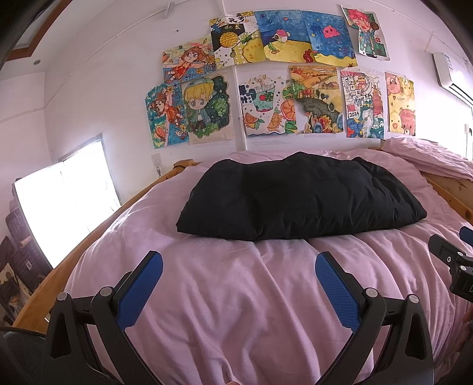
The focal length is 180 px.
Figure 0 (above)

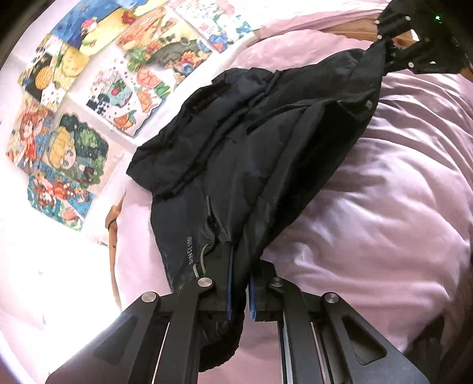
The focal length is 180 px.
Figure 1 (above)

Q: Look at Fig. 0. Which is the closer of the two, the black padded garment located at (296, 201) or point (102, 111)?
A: The black padded garment located at (296, 201)
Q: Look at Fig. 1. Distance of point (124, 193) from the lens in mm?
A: 652 millimeters
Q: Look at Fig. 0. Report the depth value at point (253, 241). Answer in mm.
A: 285 millimeters
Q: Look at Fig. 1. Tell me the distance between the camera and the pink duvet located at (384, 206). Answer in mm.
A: 145 millimeters
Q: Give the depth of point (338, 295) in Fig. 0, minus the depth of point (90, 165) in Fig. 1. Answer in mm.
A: -479 millimeters
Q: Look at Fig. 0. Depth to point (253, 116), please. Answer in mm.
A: 810 millimeters
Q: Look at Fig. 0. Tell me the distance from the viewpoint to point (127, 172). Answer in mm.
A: 1039 millimeters
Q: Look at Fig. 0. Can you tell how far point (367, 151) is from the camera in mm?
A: 648 millimeters
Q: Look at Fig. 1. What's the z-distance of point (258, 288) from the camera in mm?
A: 76 millimeters
